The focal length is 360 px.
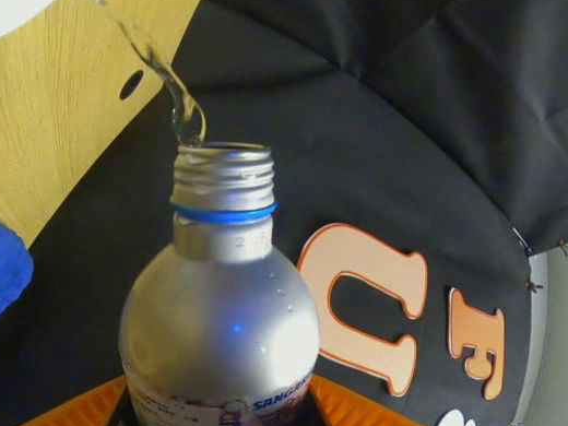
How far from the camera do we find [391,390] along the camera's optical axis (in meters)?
0.467

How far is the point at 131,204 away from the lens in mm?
455

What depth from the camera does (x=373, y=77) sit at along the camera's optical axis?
0.705 meters

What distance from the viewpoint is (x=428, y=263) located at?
25.33 inches

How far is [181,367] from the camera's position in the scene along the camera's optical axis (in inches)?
3.06

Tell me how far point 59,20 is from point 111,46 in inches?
4.55

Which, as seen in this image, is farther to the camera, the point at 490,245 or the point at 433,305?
the point at 490,245

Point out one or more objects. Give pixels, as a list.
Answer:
- water bottle [222,330]

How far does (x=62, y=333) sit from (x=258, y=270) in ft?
1.287

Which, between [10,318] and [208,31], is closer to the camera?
[10,318]

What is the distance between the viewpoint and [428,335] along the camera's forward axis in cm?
56.4

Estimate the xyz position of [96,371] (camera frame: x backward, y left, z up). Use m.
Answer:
(-0.335, 0.215, -0.220)

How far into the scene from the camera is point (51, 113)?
274mm

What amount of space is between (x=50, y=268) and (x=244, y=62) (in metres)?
0.507

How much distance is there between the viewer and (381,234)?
0.592m

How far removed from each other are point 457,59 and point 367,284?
60.0 centimetres

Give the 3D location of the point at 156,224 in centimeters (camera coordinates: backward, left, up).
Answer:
(-45.5, 17.3, -1.8)
